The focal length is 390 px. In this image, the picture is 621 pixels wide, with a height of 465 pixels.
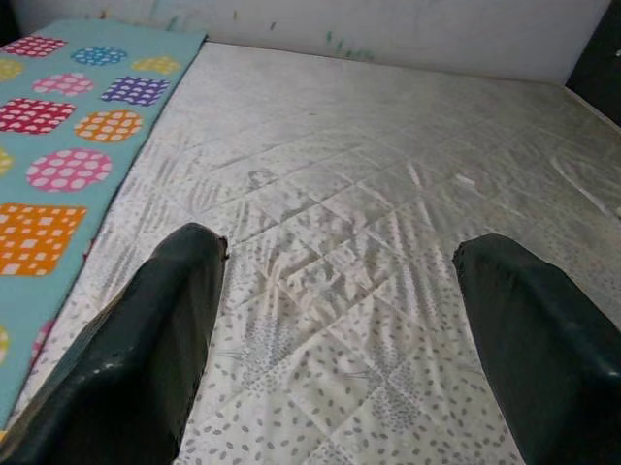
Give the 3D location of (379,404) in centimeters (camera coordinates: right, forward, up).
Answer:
(7.9, 44.3, -19.7)

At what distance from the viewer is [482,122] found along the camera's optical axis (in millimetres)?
1056

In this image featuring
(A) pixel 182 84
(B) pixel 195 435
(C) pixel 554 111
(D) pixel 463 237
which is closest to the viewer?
(B) pixel 195 435

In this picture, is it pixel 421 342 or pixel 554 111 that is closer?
pixel 421 342

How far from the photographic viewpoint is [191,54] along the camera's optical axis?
113.0 centimetres

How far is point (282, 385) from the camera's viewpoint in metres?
0.446

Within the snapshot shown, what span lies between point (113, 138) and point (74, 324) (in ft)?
1.410

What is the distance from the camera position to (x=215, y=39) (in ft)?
4.194

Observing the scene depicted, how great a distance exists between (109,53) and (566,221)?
45.78 inches

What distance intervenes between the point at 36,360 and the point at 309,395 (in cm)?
30.1

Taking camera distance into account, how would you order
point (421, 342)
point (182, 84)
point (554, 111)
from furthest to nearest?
1. point (554, 111)
2. point (182, 84)
3. point (421, 342)

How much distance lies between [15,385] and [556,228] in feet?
2.800

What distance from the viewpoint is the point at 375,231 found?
665 millimetres

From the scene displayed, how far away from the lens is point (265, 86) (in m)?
1.049

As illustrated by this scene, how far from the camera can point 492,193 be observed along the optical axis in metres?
0.803

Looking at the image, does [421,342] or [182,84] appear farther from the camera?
[182,84]

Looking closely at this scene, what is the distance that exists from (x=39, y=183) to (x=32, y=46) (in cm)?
60.0

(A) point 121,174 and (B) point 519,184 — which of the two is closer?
(A) point 121,174

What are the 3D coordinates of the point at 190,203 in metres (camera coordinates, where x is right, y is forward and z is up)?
(-0.197, 0.659, 0.041)

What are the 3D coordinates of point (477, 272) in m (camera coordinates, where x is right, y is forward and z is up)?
(0.040, 0.093, -0.010)

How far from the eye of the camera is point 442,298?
57.2 cm

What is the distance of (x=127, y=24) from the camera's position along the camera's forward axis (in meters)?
1.226

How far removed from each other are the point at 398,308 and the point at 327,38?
1.034 metres
